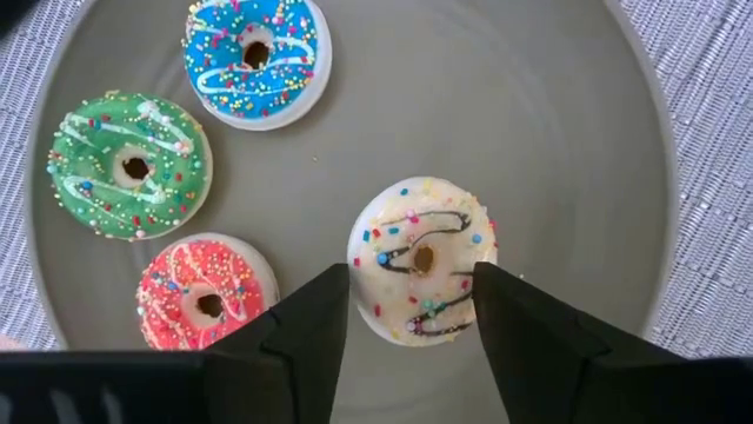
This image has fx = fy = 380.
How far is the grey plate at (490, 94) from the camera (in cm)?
11.7
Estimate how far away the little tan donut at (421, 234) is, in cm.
10.9
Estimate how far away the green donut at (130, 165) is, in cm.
12.2
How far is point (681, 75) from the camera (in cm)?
12.6
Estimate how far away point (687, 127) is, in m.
0.126
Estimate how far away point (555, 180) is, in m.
0.126
